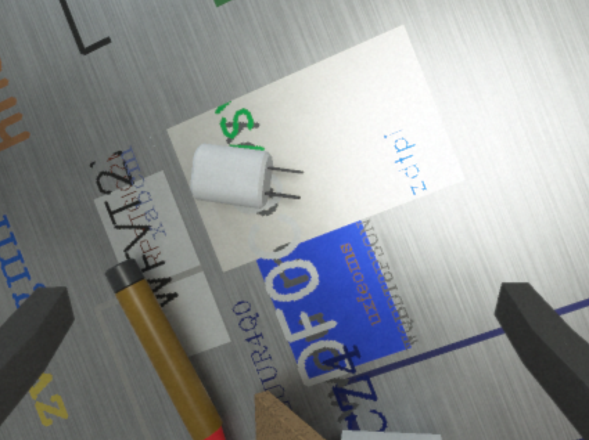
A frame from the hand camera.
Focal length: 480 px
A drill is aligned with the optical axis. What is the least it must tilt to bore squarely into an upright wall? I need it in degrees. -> 79
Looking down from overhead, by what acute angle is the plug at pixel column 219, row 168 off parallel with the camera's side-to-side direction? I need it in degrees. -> 7
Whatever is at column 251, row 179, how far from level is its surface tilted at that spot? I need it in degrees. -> 1
